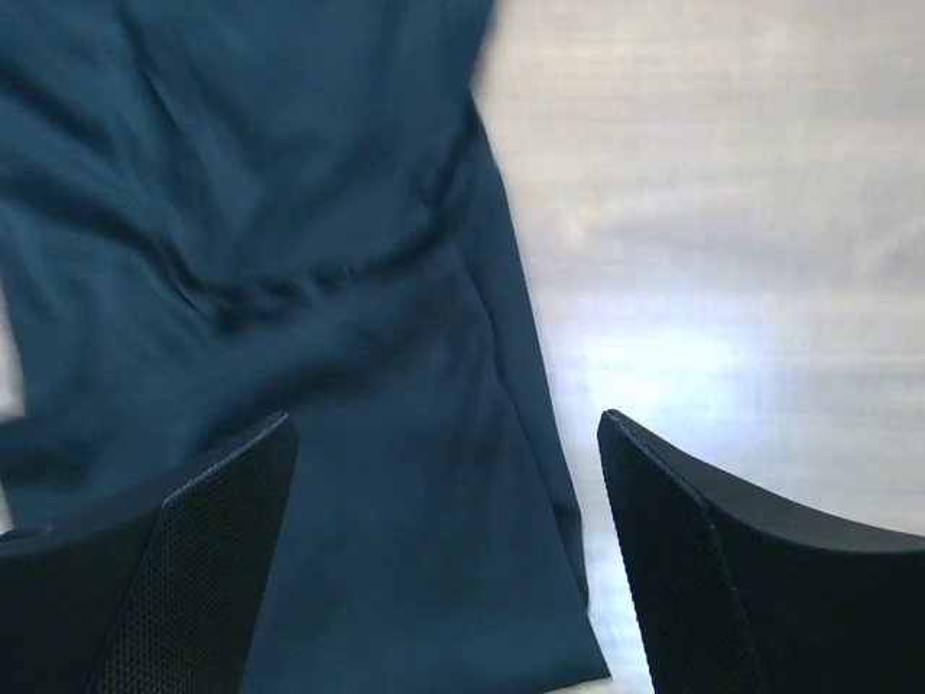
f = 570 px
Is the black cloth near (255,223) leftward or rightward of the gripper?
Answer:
Left
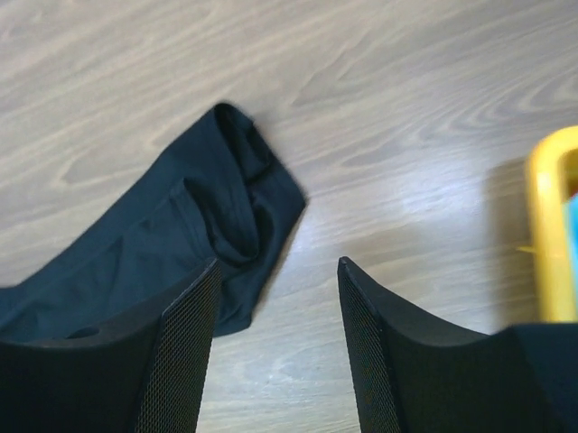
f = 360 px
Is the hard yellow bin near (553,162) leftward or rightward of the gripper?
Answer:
Right
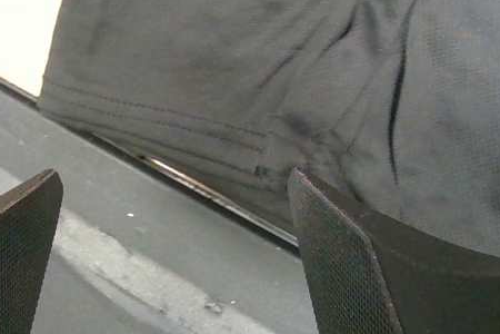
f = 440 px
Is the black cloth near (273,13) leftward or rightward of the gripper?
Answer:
Right
